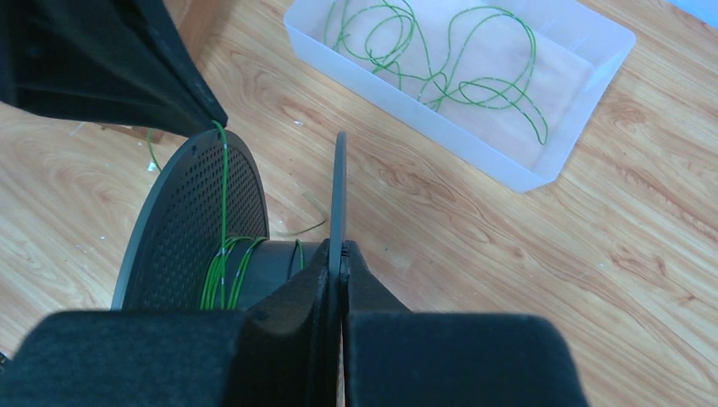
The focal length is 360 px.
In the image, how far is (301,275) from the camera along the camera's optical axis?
103 mm

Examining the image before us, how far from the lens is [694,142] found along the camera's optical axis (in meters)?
0.377

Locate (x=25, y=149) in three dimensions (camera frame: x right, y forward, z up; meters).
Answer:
(-0.351, 0.383, 0.055)

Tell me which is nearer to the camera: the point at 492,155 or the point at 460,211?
the point at 492,155

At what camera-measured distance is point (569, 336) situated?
1.141ft

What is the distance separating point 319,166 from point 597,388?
1.121 ft

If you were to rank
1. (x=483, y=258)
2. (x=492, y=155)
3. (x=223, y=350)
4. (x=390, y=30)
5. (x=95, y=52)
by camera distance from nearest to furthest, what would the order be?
(x=223, y=350), (x=95, y=52), (x=492, y=155), (x=483, y=258), (x=390, y=30)

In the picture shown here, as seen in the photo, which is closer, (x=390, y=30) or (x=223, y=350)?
(x=223, y=350)

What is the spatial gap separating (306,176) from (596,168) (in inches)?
11.81

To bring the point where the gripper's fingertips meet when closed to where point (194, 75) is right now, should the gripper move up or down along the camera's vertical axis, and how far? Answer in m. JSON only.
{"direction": "up", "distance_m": 0.076}

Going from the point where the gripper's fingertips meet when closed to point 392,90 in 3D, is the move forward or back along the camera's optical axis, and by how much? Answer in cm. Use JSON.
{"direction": "forward", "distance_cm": 18.4}

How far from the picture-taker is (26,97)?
143mm

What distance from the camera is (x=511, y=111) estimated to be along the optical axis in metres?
0.382

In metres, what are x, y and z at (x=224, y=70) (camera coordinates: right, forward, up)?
(-0.143, 0.396, 0.142)

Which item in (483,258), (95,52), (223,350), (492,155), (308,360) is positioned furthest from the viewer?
(483,258)

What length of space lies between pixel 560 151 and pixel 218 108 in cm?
30.3

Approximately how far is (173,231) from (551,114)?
1.254 feet

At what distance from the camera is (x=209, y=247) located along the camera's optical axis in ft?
0.557

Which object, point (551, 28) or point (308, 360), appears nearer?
point (308, 360)

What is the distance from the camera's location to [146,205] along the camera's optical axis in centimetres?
12.2

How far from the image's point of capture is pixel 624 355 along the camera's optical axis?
0.344 m

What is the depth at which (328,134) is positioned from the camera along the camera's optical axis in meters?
0.383

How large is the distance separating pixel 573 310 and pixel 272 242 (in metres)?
0.313

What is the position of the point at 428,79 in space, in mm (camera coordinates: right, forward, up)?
(77, 385, 129)

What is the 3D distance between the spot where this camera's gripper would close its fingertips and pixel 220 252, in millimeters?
67

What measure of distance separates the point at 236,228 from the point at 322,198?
0.173 metres

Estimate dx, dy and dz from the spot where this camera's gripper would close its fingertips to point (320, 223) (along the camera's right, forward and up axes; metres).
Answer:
(-0.029, 0.218, -0.003)
